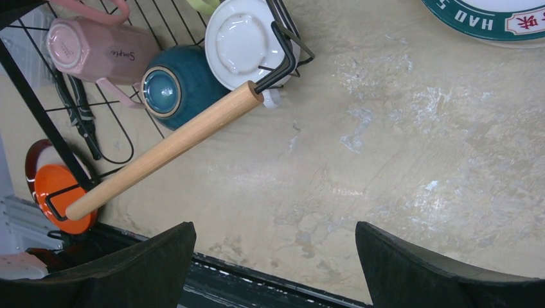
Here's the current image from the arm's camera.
[request] If the pink mug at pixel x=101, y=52 is going to bump into the white cup by moving sideways, it has to move which way in the picture, left or right?
A. left
B. right
[reply] B
[request] After giving the photo a quarter turn to the left, is the gripper below or above the pink mug?
A. below
B. above
[reply] B
[request] In a list sorted by increasing x-coordinate, would an object exactly at the image centre come after or before the teal bowl at pixel x=182, y=89?
A. before
B. after
[reply] B
